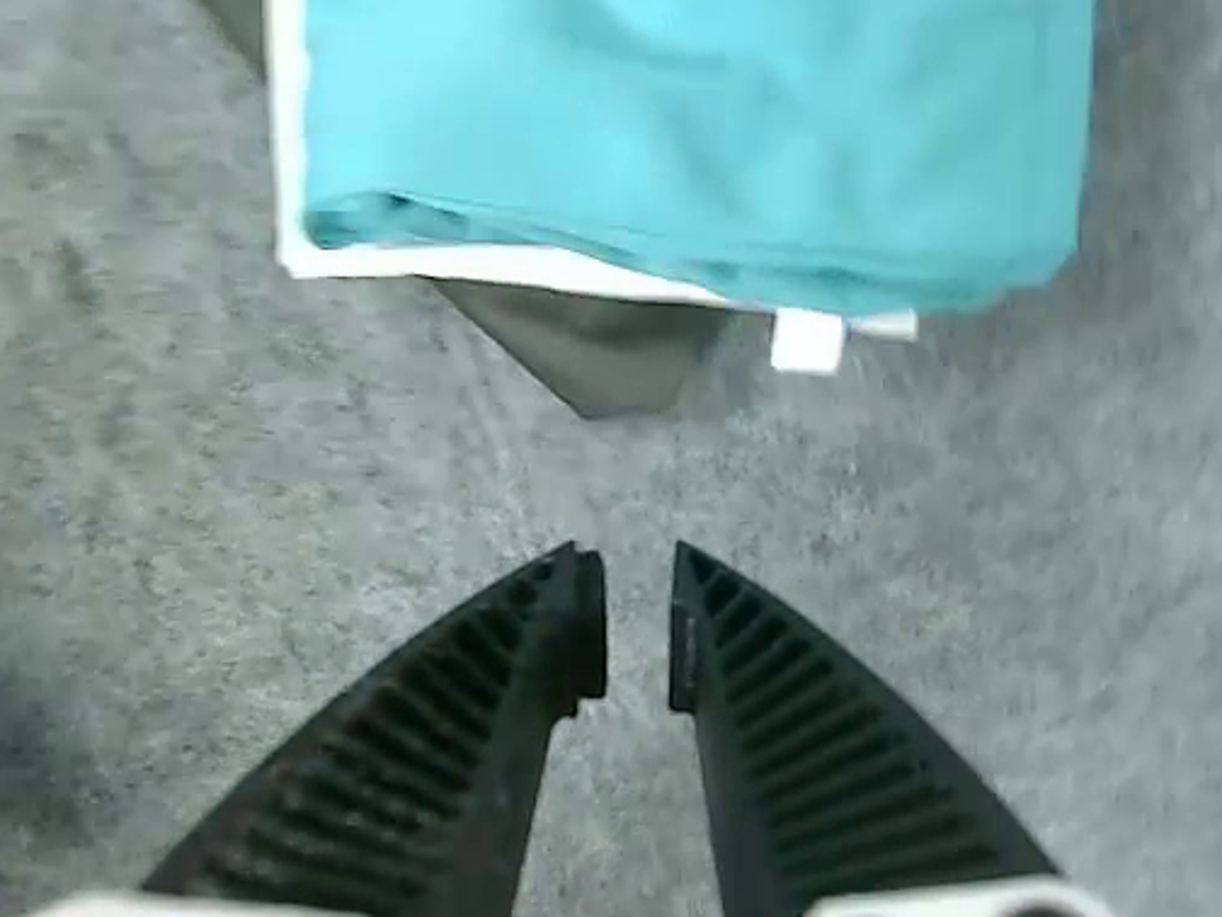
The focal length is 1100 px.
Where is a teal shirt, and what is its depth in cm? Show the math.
Location: (687, 54)
Edges: (311, 88), (1089, 88)
Size in the image = 1089 - 311 = 778 px
True size: about 15.2 cm
Depth = focal length * true size / size in the image = 1100 * 15.2 / 778 = 21.5 cm
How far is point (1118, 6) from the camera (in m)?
0.280
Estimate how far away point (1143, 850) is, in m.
0.297
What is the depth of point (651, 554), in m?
0.285
